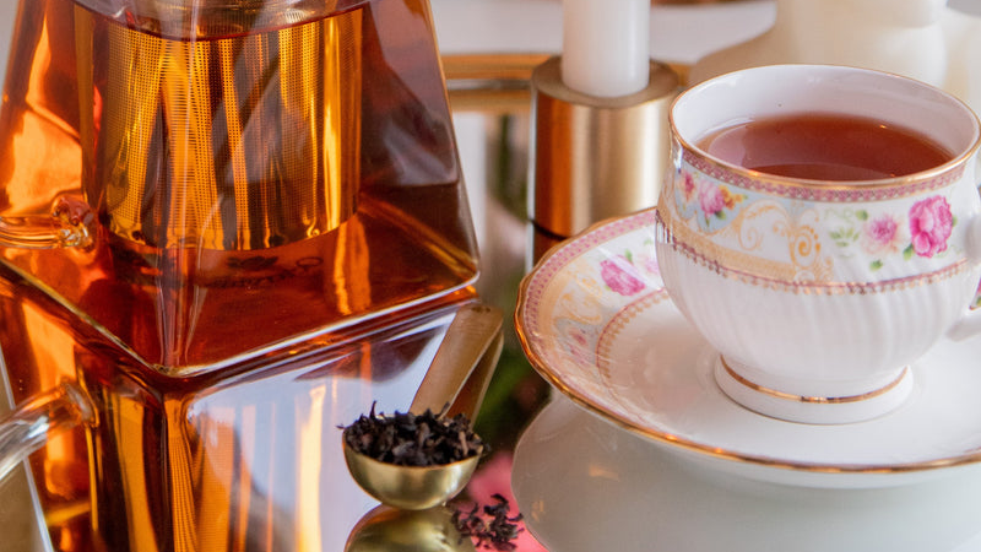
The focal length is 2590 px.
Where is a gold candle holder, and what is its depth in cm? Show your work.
Position in the image: (594, 153)
Edges: (532, 256), (657, 63)
Apparent span = √((657 − 532)² + (256 − 63)²) = 230 px
Actual span ≈ 6.0 cm
Distance = focal length × actual span / apparent span = 2590 × 6.0 / 230 = 67.6 cm
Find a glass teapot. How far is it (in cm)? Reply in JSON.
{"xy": [213, 58], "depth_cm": 60.3}
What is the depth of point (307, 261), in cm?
63.6
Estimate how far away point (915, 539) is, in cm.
55.6
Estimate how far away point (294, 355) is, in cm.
63.1
